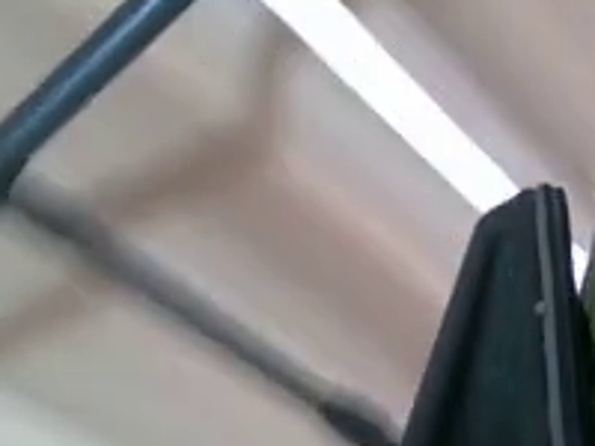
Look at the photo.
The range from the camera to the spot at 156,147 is 76.0 centimeters.
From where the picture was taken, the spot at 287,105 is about 75.2 centimeters away.
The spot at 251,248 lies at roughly 82.3 centimeters from the camera.
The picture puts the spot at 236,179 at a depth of 80.3 centimeters.
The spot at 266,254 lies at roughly 83.2 centimeters from the camera.
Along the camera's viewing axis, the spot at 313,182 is 82.0 centimeters out.
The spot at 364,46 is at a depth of 72.6 centimeters.
